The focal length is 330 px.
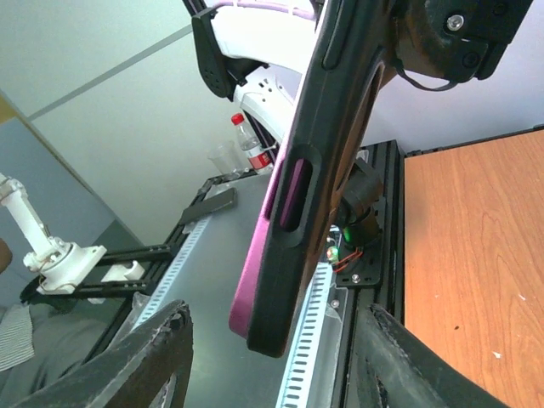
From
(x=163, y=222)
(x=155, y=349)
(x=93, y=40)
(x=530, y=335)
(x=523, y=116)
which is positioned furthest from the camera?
(x=163, y=222)

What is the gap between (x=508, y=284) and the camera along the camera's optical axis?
0.412 meters

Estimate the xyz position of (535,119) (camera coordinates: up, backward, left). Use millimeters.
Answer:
(164, -651, -523)

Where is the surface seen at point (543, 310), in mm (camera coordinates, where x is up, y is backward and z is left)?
(-123, -374, -309)

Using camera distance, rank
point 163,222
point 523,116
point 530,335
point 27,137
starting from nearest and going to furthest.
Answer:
point 530,335, point 523,116, point 163,222, point 27,137

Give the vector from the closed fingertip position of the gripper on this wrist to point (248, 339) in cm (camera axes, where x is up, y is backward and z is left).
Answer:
(-0.7, -0.1, 0.8)

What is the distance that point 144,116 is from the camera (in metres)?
1.080

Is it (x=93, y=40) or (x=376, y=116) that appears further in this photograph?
(x=93, y=40)

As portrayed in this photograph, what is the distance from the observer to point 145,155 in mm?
1194

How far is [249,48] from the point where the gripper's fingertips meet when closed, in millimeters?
380

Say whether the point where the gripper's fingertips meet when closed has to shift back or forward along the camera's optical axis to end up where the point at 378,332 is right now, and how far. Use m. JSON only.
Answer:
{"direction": "back", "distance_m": 0.019}

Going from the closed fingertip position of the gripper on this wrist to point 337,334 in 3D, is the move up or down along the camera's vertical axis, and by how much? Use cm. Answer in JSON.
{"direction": "down", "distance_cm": 15.1}

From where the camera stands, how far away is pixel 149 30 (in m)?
0.890

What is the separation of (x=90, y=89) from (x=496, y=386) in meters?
1.238

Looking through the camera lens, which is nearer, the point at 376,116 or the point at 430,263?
the point at 430,263

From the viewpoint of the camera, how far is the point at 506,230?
0.468 meters

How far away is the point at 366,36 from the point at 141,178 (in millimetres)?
1315

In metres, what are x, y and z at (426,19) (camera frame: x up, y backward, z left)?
(0.064, -0.114, -0.054)

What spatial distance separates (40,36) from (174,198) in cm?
65.5

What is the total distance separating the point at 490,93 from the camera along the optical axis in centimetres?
64.6

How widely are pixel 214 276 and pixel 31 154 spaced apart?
247.0 centimetres

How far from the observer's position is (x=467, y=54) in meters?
0.159

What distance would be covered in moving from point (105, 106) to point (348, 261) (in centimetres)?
97.4

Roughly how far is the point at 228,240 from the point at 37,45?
884 mm

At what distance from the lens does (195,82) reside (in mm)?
947

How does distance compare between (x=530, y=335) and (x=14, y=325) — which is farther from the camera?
(x=14, y=325)

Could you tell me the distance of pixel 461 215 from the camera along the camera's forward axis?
524 mm
